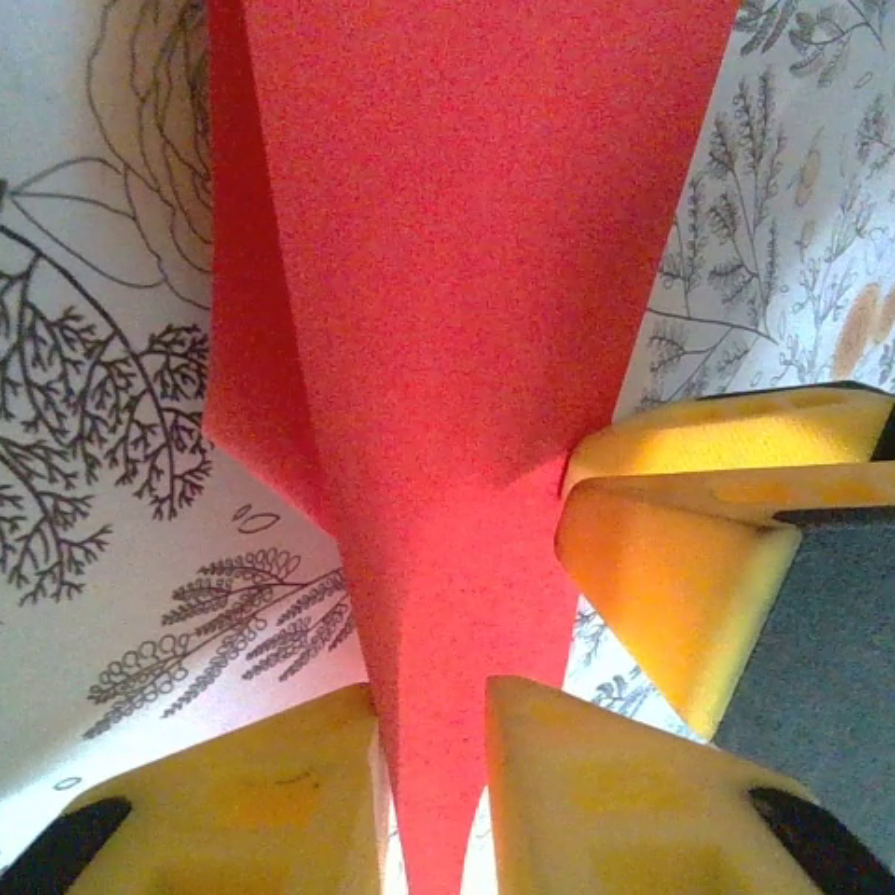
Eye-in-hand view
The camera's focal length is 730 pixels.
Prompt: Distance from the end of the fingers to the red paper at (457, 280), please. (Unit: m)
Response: roughly 0.059 metres

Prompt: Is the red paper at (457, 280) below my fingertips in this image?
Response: no

